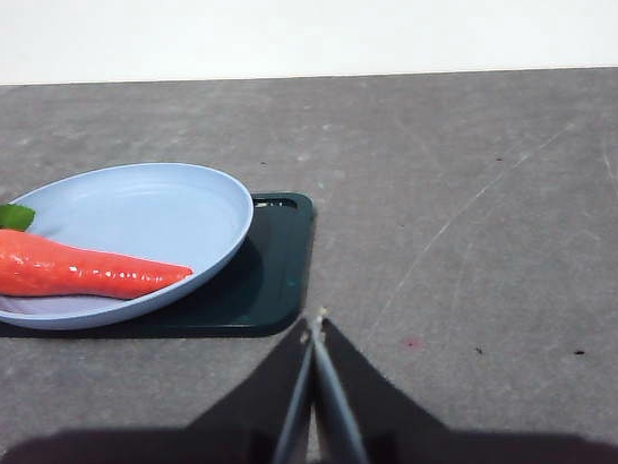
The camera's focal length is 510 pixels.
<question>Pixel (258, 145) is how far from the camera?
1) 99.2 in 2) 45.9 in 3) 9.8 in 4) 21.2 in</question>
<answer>4) 21.2 in</answer>
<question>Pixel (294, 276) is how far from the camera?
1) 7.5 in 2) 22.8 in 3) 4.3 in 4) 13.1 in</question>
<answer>4) 13.1 in</answer>
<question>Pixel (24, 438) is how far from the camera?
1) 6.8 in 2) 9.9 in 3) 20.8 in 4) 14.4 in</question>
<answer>2) 9.9 in</answer>
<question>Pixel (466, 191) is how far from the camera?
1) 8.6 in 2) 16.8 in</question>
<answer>2) 16.8 in</answer>
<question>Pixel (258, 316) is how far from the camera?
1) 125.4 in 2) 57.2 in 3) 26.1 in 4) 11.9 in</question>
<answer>4) 11.9 in</answer>
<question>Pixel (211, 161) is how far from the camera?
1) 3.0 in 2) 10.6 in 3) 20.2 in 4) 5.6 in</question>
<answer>3) 20.2 in</answer>
